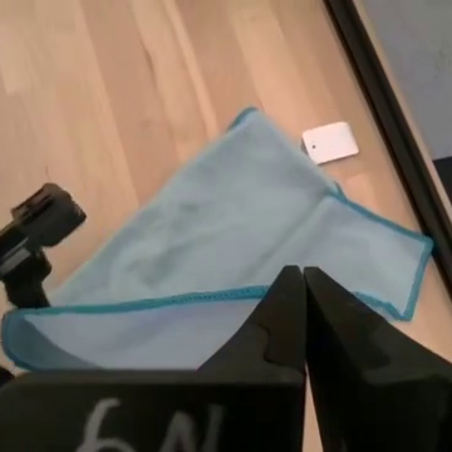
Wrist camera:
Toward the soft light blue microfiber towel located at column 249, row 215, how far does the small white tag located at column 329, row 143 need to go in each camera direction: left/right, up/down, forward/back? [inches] left 3.1 in, down 2.8 in, back 0.7 in
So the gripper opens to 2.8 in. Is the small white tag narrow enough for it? yes
